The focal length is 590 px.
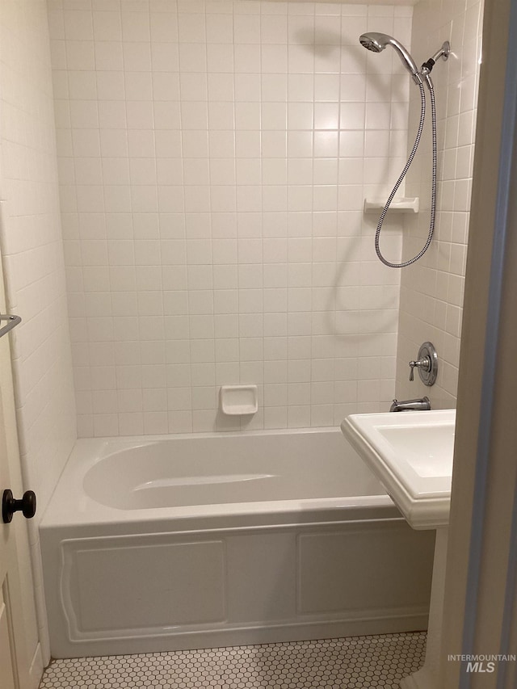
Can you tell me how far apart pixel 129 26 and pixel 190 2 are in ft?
0.87

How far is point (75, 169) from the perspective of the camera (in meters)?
2.50

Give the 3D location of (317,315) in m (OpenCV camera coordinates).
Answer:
(0.27, -0.14, 2.76)

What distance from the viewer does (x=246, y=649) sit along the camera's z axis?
6.88 ft

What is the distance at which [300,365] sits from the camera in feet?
9.20

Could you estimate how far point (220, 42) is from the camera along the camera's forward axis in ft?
8.07

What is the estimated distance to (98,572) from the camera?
2.02 metres

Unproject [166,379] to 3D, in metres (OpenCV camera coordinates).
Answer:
(-0.42, 0.16, 2.74)

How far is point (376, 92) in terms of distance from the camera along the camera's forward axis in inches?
101

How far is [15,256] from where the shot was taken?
1781 millimetres

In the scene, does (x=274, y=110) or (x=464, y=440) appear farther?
(x=274, y=110)

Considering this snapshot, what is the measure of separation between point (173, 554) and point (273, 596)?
0.39 m

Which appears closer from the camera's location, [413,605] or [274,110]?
[413,605]

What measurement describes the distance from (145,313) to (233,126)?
90cm

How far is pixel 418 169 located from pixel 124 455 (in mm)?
1796

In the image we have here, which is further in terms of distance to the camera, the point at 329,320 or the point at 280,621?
the point at 329,320

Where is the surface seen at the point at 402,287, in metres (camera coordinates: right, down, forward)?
(0.67, -0.26, 2.75)

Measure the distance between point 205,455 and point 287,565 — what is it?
0.82 metres

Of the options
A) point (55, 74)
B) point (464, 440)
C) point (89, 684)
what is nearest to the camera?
point (464, 440)

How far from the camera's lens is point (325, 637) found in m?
2.13

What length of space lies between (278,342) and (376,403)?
0.59 m

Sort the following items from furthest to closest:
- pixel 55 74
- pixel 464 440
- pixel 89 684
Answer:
1. pixel 55 74
2. pixel 89 684
3. pixel 464 440

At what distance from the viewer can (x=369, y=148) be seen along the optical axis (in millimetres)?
2623
